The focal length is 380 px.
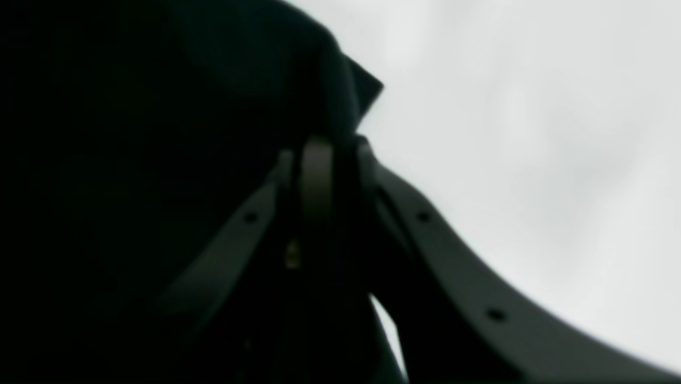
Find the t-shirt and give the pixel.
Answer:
(69, 141)

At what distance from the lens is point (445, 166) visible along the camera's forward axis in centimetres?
17.0

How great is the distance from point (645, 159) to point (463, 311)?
16.8 cm

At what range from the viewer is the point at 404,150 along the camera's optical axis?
0.559ft

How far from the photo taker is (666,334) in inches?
6.68

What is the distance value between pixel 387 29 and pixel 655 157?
0.135m

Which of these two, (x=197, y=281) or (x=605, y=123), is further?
(x=605, y=123)

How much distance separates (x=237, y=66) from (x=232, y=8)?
23 mm

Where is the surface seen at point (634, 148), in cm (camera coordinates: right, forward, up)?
(13.3, 17.0, 2.0)

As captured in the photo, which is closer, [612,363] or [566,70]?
[612,363]

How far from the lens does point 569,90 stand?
0.170 meters

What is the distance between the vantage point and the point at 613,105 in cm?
16.9

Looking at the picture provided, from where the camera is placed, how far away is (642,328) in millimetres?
169

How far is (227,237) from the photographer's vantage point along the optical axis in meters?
0.078

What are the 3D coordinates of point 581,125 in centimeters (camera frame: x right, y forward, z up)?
(10.9, 17.0, 3.0)

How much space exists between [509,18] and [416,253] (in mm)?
149

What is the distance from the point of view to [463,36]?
0.563 feet

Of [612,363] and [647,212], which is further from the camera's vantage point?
[647,212]
